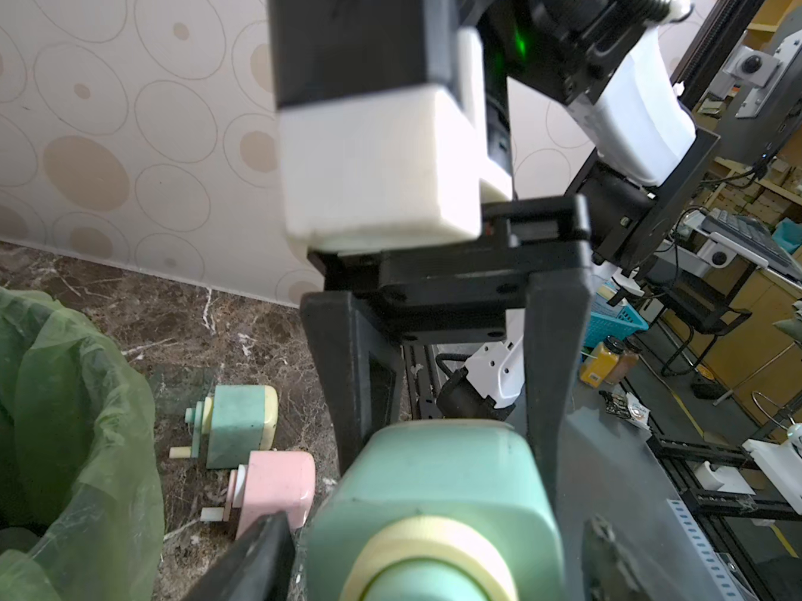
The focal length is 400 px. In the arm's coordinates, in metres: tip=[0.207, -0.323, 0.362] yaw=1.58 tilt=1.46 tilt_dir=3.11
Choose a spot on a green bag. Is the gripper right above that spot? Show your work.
Green bag: at (11, 404)
Spot straight below the gripper: (434, 532)
Gap right in the picture ~ -0.215 m
Gap up in the picture ~ 0.124 m
Picture right, in the arm's axes = (cos(yaw), sin(yaw)) = (cos(1.58), sin(1.58)) = (-0.009, 1.000)
Picture up, in the arm's axes = (-sin(yaw), cos(yaw)) = (-1.000, -0.009)
Move = gap right * picture right + gap up * picture up = -0.215 * (-0.009, 1.000) + 0.124 * (-1.000, -0.009) = (-0.122, -0.216) m
New position = tip + move = (0.207, -0.323) + (-0.122, -0.216) = (0.085, -0.539) m
Distance to move = sqrt((-0.122)**2 + (-0.216)**2) = 0.248 m
Lined up (within 0.02 m)? 0.248 >= 0.02, so no
